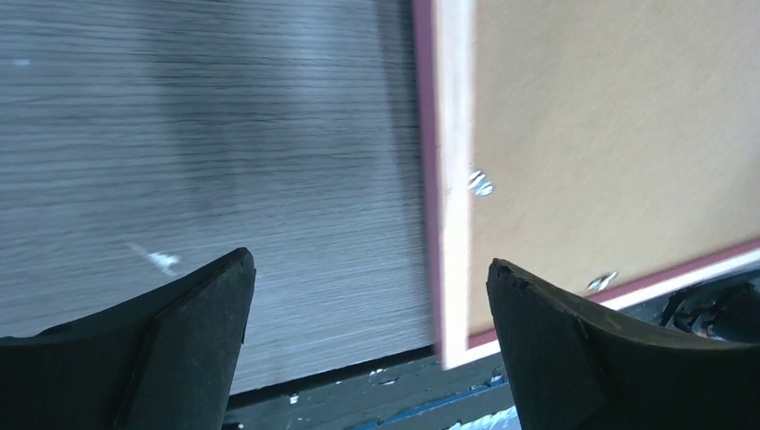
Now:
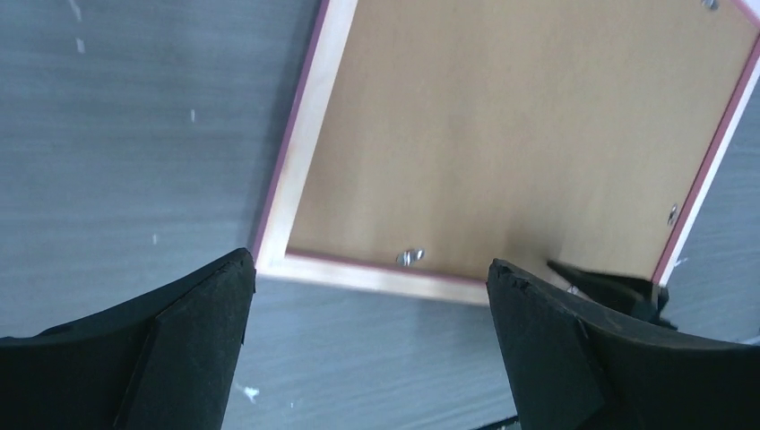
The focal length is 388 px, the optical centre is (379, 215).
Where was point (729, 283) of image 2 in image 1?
out of view
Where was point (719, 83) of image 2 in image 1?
out of view
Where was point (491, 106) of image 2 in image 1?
out of view
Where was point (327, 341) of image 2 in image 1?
[290, 186]
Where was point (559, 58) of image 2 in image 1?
out of view
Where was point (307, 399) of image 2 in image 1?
[263, 275]
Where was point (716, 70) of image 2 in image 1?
out of view
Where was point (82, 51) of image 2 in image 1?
out of view
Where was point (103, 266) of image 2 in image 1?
out of view
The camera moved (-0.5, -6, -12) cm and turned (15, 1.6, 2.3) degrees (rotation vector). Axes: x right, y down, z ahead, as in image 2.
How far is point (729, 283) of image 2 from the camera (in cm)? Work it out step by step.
Match in image 1: out of view, so can't triangulate
Depth ≈ 53.0 cm
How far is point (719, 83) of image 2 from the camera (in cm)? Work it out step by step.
Match in image 1: out of view, so can't triangulate
Depth ≈ 39.9 cm
